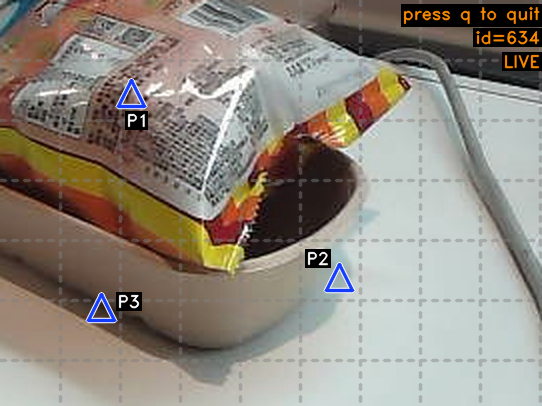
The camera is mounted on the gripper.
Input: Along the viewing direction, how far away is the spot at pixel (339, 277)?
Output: 388 mm
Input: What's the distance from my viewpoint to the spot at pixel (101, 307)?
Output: 359 mm
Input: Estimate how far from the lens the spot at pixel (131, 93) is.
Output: 316 mm
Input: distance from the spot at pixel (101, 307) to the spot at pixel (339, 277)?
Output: 102 mm
